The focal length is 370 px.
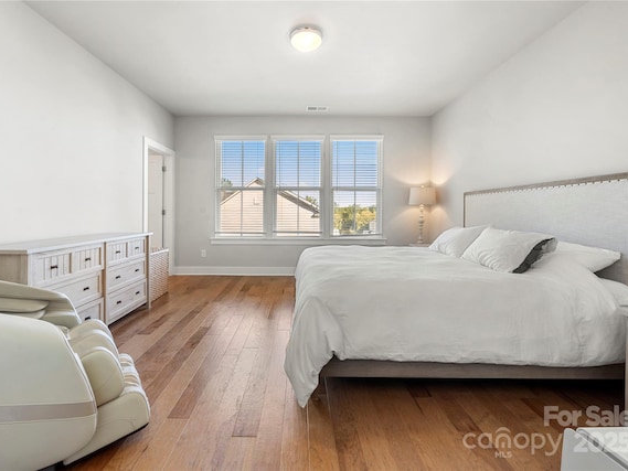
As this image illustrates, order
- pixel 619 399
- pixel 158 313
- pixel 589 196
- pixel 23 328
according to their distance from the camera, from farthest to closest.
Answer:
pixel 158 313
pixel 589 196
pixel 619 399
pixel 23 328

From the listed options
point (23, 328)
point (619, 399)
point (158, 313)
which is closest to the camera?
point (23, 328)

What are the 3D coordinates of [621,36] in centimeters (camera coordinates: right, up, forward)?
(198, 128, 241)

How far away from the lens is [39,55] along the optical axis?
111 inches

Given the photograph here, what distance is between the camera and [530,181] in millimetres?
3367

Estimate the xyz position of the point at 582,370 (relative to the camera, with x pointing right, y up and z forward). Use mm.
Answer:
(1466, -737, 2041)

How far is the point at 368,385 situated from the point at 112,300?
2.35 metres

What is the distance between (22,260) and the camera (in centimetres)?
216

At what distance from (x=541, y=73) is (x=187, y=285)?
4689 mm

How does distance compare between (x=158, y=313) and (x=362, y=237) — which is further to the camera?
(x=362, y=237)

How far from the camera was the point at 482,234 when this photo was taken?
3053mm

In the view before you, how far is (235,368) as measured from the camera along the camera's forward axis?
7.81 feet

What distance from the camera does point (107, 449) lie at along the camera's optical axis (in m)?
1.54

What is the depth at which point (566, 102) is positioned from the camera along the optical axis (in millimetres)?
2912

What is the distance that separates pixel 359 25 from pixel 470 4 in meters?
0.84

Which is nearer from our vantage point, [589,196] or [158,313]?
[589,196]

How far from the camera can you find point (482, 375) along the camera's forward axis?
2.04 meters

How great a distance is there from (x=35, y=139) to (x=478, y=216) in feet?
14.0

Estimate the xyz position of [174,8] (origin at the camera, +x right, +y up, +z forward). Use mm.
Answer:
(-1052, 1718, 2739)

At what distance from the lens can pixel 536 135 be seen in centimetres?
327

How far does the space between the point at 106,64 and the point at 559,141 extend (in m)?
4.33

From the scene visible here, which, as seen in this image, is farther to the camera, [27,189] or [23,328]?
[27,189]

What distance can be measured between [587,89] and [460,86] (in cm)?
191
